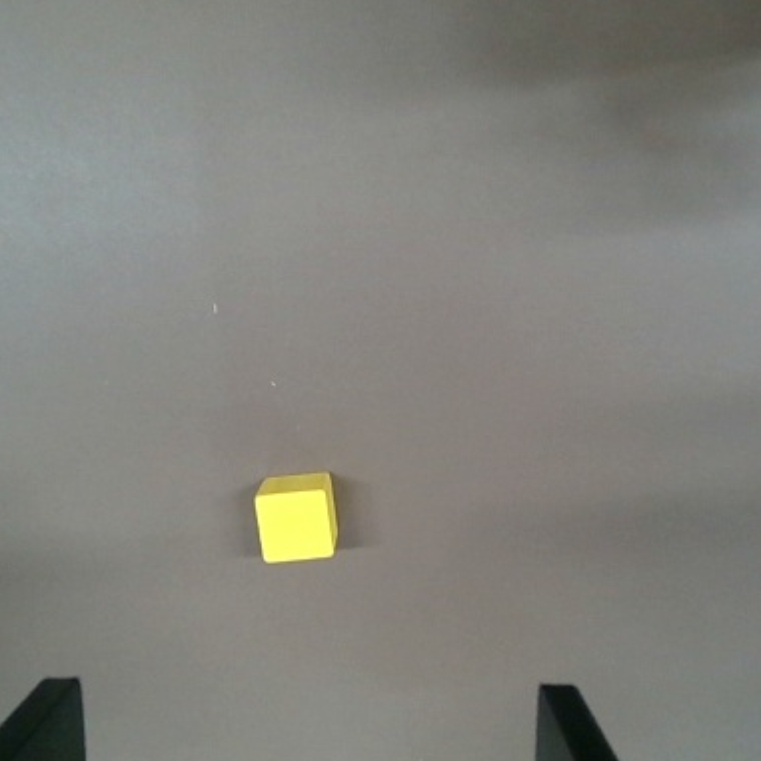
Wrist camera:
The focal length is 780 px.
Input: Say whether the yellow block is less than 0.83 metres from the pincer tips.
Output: yes
